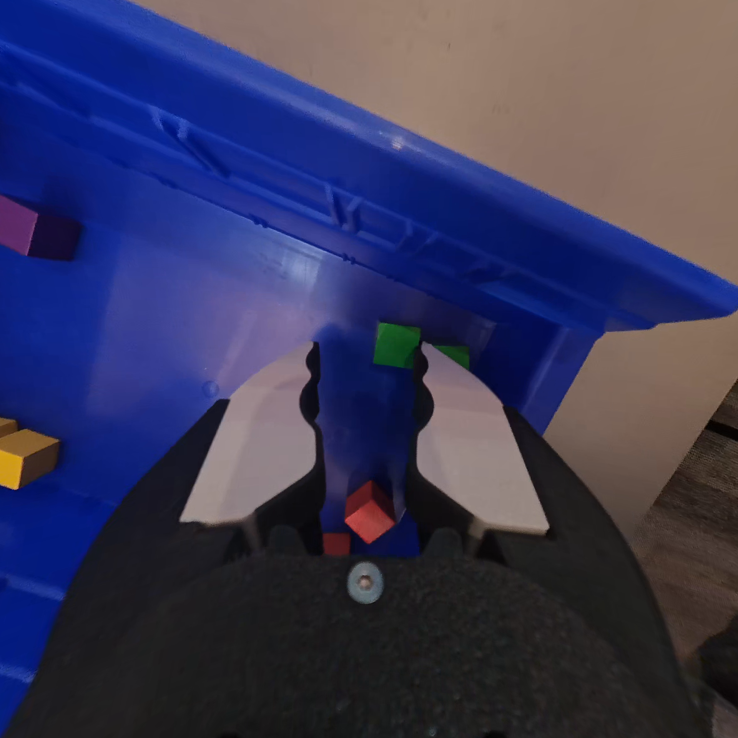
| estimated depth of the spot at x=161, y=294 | 161 millimetres |
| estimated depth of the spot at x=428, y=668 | 41 millimetres |
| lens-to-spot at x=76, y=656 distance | 44 millimetres |
